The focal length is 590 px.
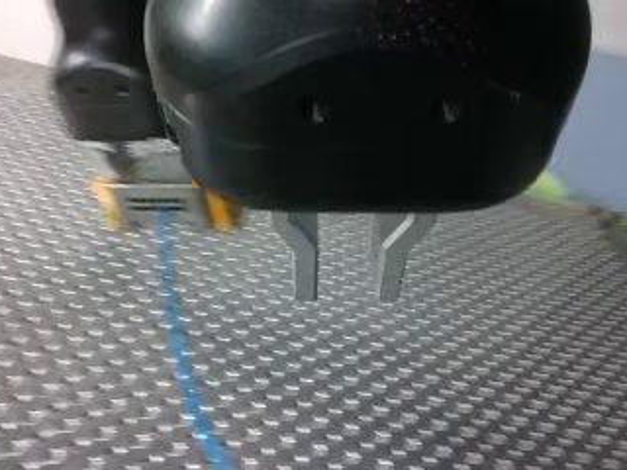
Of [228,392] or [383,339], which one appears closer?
[228,392]

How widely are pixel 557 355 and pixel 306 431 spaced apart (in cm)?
23.5

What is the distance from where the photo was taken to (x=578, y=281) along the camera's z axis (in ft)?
1.92

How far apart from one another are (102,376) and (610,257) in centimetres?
53.2

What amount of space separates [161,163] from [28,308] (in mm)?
168

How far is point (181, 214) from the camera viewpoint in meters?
0.29

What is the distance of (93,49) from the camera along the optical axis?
0.779 ft

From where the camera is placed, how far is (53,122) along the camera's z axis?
585 mm

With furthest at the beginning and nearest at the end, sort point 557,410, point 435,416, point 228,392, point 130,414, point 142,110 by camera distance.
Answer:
point 557,410
point 435,416
point 228,392
point 130,414
point 142,110

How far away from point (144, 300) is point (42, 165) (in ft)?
0.63

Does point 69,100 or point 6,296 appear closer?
point 69,100

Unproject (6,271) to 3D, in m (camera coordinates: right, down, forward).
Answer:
(-0.211, 0.025, 0.407)

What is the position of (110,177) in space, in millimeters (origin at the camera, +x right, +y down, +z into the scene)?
(-99, -28, 289)

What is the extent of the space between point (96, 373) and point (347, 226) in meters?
0.28

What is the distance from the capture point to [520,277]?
22.27 inches

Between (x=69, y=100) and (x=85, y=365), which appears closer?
(x=69, y=100)

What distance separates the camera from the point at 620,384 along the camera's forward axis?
47.0cm

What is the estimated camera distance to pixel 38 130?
0.57 metres

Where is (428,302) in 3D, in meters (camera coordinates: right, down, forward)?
(0.095, 0.056, 0.497)

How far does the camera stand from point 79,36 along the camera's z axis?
0.780 feet

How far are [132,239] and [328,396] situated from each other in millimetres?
201

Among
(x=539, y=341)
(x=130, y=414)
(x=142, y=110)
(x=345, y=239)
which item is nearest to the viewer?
(x=142, y=110)

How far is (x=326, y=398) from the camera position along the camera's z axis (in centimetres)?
38.6
